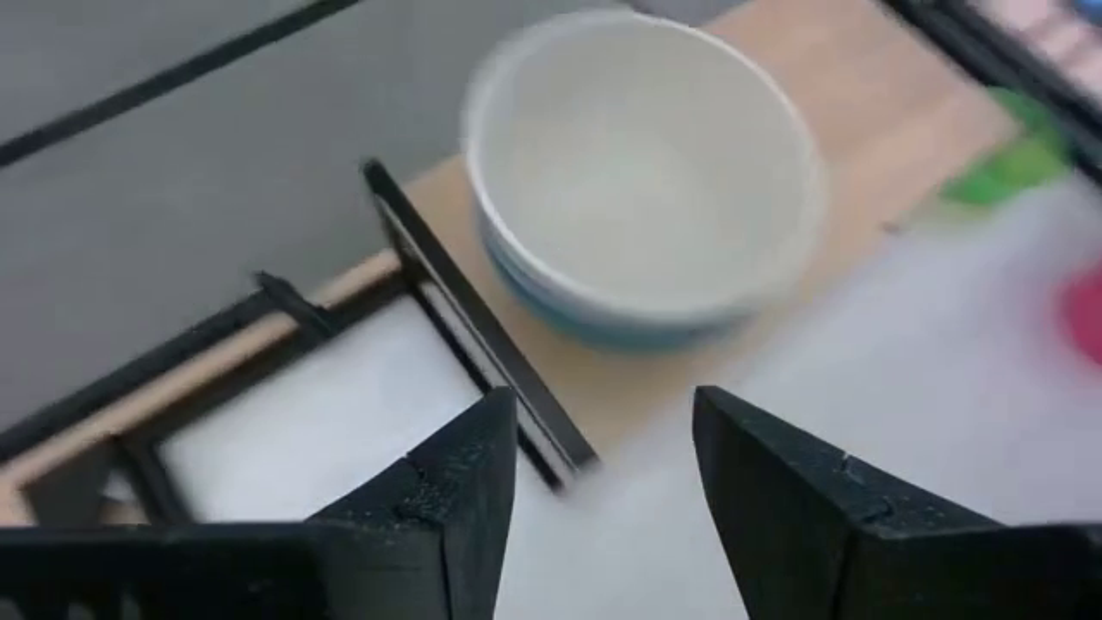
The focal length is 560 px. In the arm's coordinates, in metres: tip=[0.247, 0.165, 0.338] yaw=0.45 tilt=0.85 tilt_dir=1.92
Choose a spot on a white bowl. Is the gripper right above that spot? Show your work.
White bowl: pixel (641, 164)
Where the gripper would land: (520, 560)
Gap right in the picture ≈ 0.040 m
Gap up in the picture ≈ 0.155 m
Picture right, in the arm's axes = (cos(yaw), sin(yaw)) = (cos(0.45), sin(0.45)) = (0.900, 0.435)
Picture up, in the arm's axes = (-sin(yaw), cos(yaw)) = (-0.435, 0.900)
Move = gap right · picture right + gap up · picture up = 0.040 · (0.900, 0.435) + 0.155 · (-0.435, 0.900) = (-0.031, 0.157) m
Target = tip + move = (0.247, 0.165) + (-0.031, 0.157) = (0.216, 0.322) m
Length of the move = √((-0.031)² + 0.157²) = 0.160 m
Lined up (within 0.02 m)? 0.160 ≥ 0.02, so no
